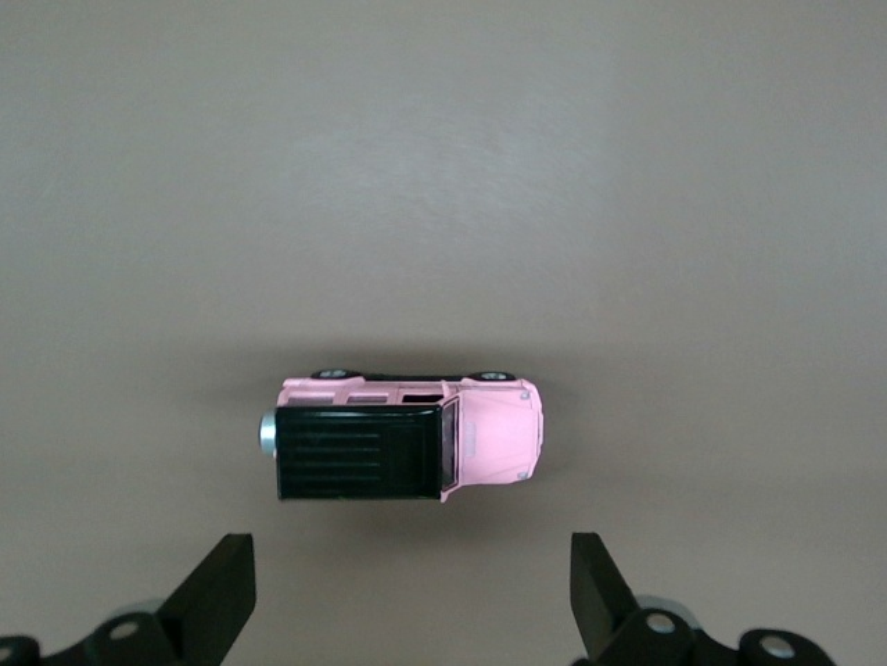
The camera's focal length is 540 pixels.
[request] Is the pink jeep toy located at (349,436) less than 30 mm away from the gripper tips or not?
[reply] Nope.
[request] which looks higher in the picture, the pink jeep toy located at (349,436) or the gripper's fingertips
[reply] The pink jeep toy located at (349,436).
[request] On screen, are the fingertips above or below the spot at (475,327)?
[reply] Below.
